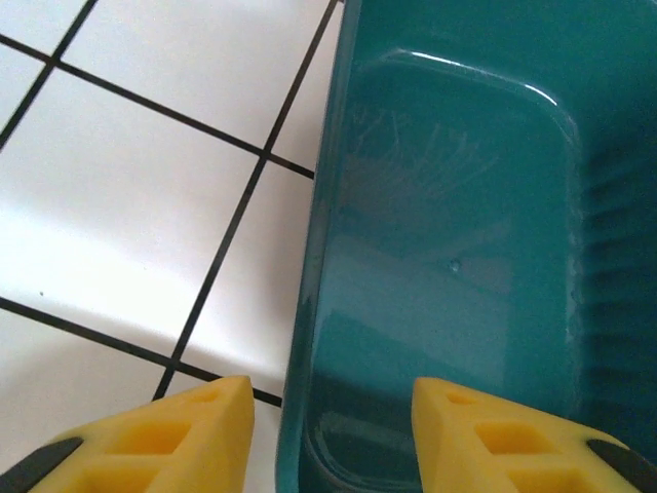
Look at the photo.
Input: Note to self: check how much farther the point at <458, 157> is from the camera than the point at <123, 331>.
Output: 4.5 cm farther.
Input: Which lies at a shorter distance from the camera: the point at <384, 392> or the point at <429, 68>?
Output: The point at <384, 392> is the nearer one.
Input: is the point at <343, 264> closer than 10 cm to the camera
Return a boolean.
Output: false
